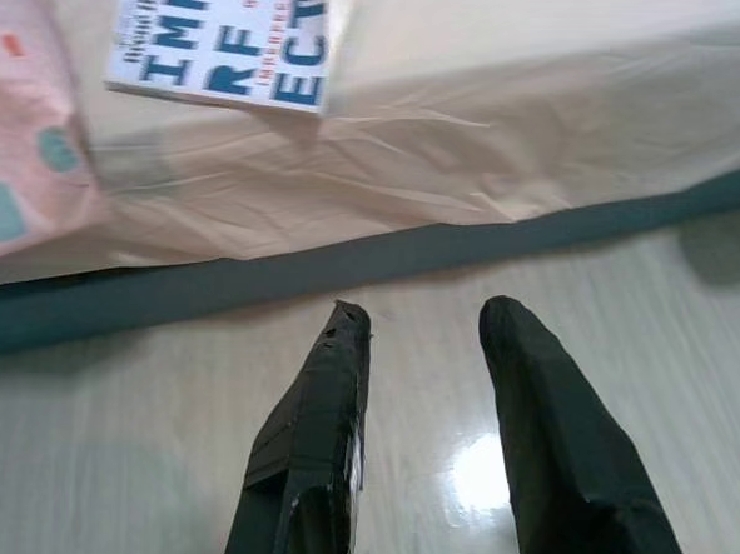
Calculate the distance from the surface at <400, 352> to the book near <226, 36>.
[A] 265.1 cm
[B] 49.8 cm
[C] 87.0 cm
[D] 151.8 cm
B
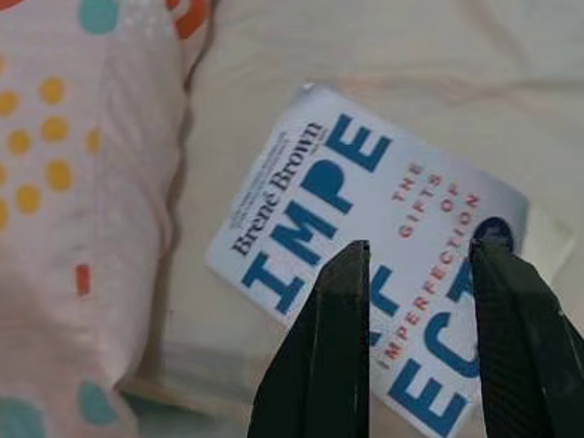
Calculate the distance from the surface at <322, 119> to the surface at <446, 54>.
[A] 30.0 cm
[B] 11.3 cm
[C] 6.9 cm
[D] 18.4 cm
B
